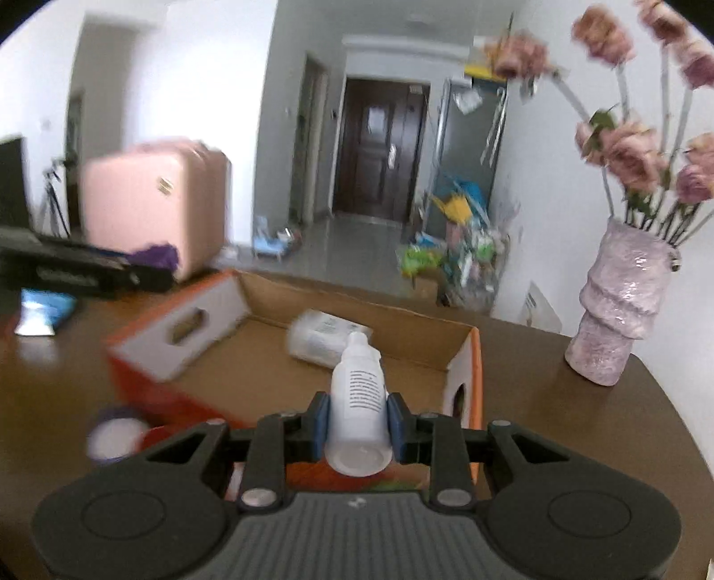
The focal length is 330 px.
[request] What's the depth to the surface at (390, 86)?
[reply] around 3.715 metres
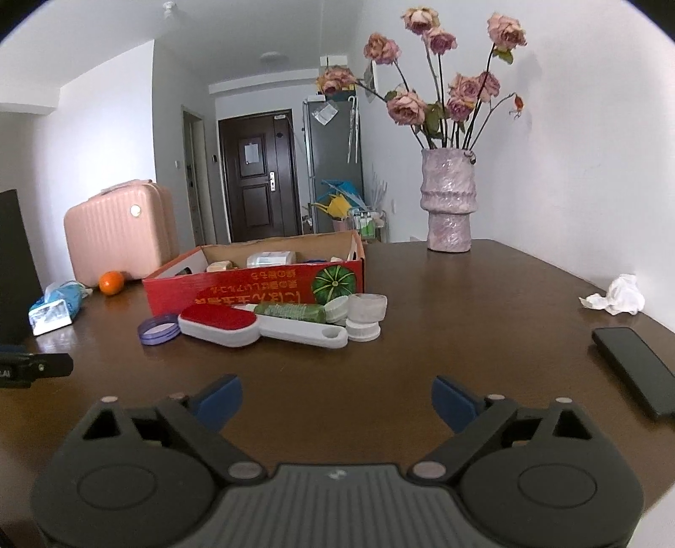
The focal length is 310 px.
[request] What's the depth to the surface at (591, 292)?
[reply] around 0.414 metres
